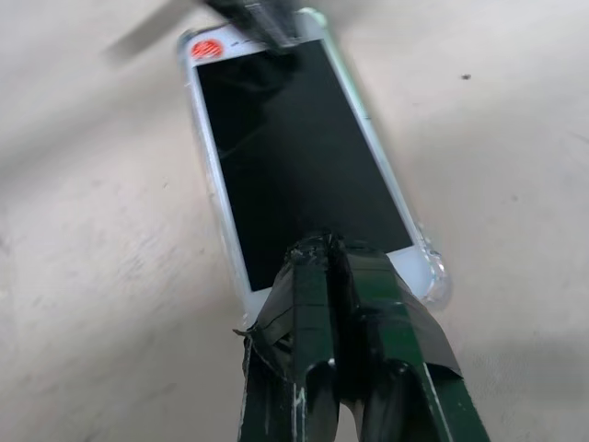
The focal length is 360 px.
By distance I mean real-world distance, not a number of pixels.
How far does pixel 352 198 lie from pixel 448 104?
47mm

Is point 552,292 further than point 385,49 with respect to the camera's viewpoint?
No

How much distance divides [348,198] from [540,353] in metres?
0.07

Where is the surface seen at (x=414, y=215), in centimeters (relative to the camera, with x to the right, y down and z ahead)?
(3.8, -0.2, 11.1)

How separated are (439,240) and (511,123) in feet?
0.15

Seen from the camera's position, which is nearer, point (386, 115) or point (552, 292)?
point (552, 292)

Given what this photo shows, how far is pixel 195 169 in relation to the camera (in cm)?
12.5

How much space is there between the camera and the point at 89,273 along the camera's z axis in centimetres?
11.9

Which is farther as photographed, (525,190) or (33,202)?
(33,202)

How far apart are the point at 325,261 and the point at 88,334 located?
8.3cm

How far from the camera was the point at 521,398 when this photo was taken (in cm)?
9.0

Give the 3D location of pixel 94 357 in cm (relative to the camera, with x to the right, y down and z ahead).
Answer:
(-5.9, 4.2, 10.9)

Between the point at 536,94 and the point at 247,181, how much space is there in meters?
0.10

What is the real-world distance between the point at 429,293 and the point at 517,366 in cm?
2.8

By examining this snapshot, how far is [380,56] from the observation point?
13.0cm

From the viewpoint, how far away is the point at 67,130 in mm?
140

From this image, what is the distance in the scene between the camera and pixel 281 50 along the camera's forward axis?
13.4cm

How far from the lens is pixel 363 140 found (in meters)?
0.12

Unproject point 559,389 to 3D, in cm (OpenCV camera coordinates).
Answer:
(6.7, 4.2, 8.9)

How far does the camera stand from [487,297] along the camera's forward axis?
3.91 inches

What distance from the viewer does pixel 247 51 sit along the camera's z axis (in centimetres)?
13.6
